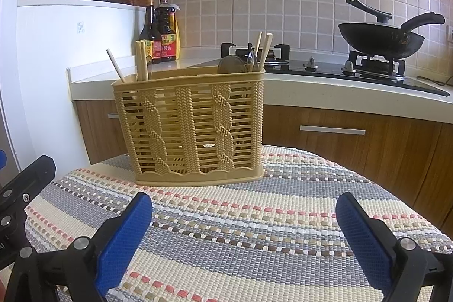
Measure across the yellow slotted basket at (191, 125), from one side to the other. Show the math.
True size ~ 16.1 cm
Edge pixels: (188, 68), (193, 185)
Apparent size = sqrt((193 - 188)**2 + (185 - 68)**2) = 117 px
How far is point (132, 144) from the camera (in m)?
0.273
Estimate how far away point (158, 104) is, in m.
0.250
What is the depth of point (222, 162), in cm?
29.0
